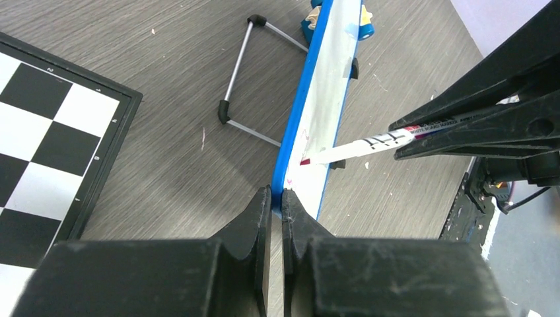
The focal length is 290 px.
distance, fingertips to the marker = 83 millimeters.
